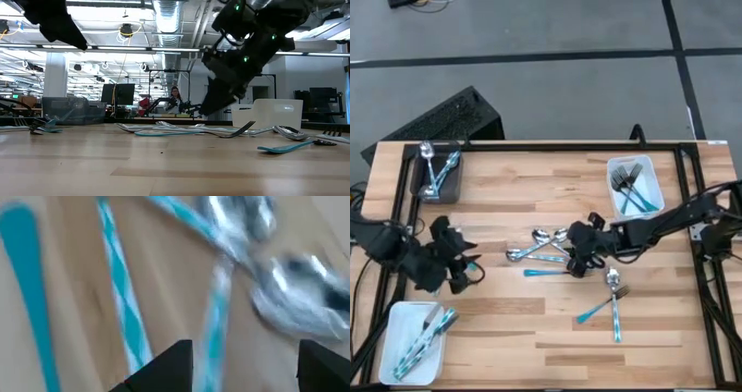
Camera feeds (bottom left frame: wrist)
With the gripper as reference, the striped handle at pixel 211,370 sits to the left.
The approach-axis offset between the TCP and the striped handle at pixel 211,370 is 3.2 cm.
In the eye-in-hand camera, the up/down gap between the gripper's aim and the striped handle at pixel 211,370 is 2.7 cm down.
